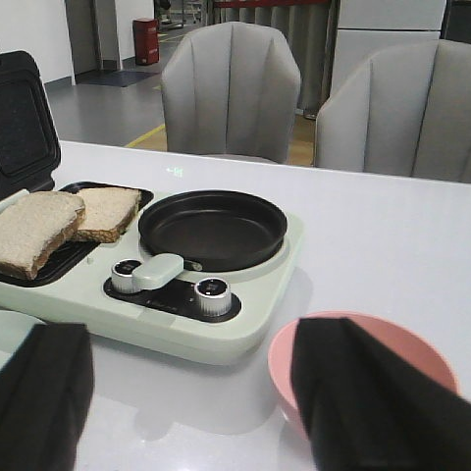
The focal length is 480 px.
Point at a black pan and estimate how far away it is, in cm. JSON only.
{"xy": [224, 231], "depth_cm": 56.1}
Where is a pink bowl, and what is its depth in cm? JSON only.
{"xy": [406, 343], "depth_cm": 39.4}
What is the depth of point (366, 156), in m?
1.259
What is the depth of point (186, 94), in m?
1.748
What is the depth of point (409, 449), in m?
0.073
